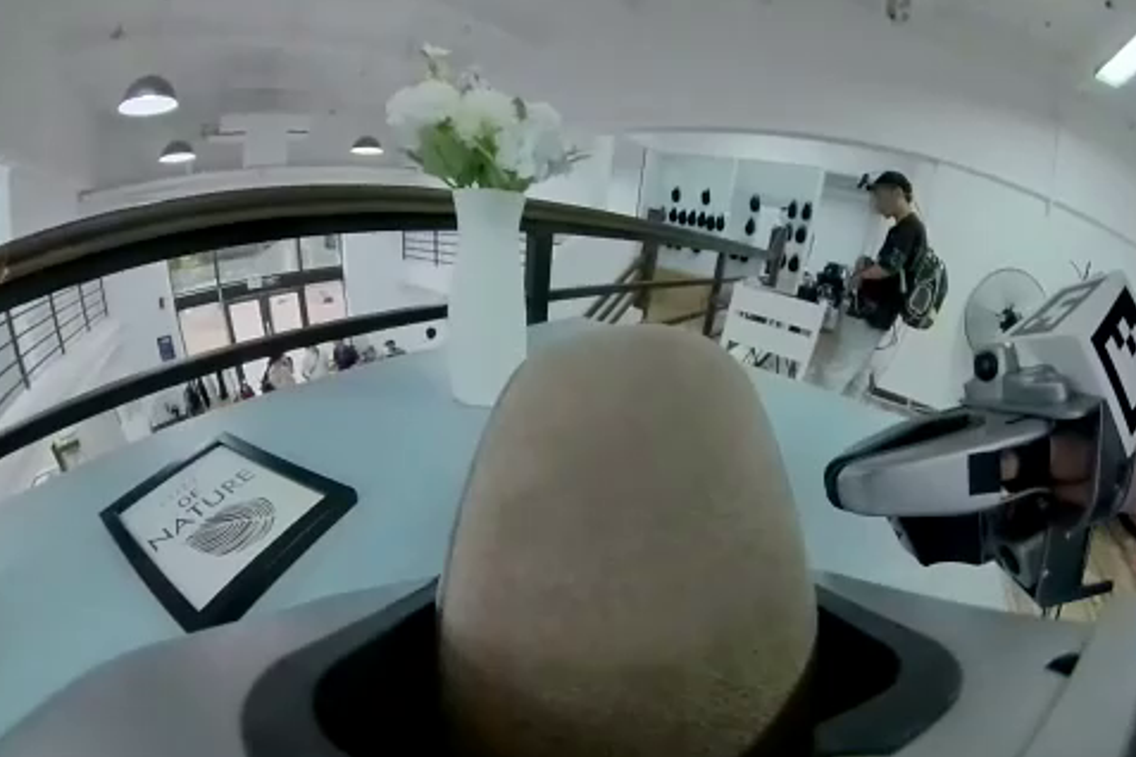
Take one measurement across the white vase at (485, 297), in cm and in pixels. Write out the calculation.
Actual size ≈ 7.8 cm
Edges: (451, 297), (522, 297)
Apparent size = 522 - 451 = 71 px
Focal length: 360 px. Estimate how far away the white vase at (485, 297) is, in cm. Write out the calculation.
Distance = focal length * actual size / apparent size = 360 * 7.8 / 71 = 39.5 cm
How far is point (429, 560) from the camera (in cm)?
21.3
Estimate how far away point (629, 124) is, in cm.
333.3
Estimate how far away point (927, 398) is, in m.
2.745
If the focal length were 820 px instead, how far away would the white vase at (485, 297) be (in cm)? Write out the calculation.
Distance = focal length * actual size / apparent size = 820 * 7.8 / 71 = 90.1 cm
